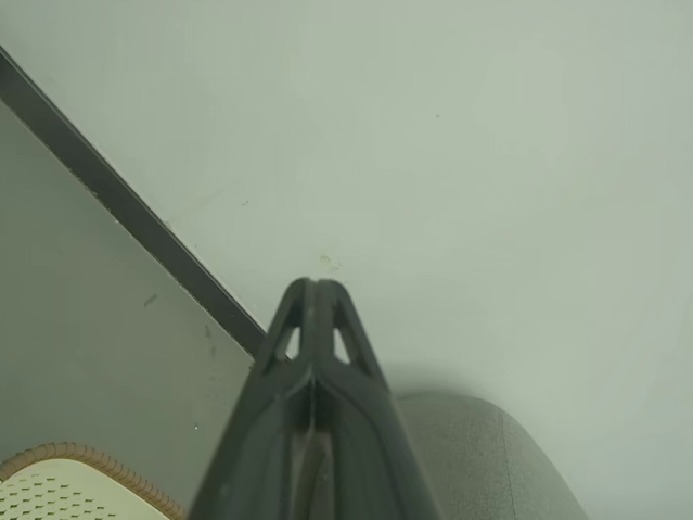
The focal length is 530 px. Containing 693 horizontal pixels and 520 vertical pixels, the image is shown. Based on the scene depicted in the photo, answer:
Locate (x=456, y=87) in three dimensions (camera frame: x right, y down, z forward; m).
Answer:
(0.112, -0.176, 0.550)

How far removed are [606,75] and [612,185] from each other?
12.4cm

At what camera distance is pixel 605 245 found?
25.08 inches

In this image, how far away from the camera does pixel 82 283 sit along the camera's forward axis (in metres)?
0.616

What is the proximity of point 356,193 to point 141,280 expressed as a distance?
12.37 inches

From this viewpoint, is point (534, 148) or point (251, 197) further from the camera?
point (251, 197)

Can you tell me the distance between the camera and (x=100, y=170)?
0.655 meters

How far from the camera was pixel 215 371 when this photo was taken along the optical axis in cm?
75.7

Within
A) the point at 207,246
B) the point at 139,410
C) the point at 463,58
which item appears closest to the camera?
the point at 463,58

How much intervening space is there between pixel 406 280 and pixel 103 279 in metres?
0.390

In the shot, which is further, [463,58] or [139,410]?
[139,410]

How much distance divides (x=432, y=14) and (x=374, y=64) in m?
0.071

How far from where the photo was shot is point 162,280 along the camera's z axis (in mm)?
732

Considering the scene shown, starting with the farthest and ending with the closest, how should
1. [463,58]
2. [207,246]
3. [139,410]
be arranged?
[207,246] > [139,410] > [463,58]

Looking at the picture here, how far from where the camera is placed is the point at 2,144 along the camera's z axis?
1.925 ft

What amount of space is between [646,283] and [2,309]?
736mm

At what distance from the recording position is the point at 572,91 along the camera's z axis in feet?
1.768

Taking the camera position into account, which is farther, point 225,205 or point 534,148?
point 225,205

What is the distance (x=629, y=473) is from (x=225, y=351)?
693 mm

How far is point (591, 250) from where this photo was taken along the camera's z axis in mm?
643

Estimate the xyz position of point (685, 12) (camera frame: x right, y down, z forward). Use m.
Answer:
(0.303, -0.221, 0.485)

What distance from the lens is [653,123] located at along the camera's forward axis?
1.795 ft

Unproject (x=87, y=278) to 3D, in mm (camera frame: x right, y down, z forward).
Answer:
(-317, 22, 624)
